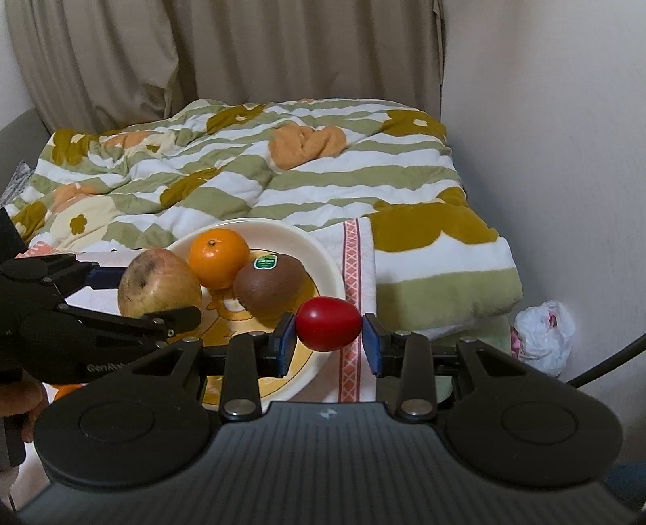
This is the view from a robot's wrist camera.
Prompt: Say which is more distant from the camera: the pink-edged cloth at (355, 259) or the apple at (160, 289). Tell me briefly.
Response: Looks like the pink-edged cloth.

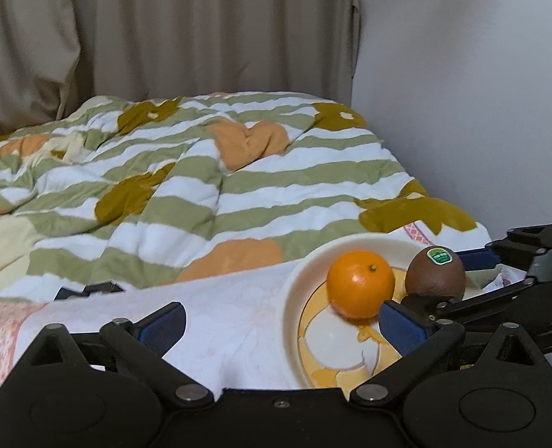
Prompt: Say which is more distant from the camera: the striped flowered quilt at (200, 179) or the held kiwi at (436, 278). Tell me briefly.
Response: Looks like the striped flowered quilt.

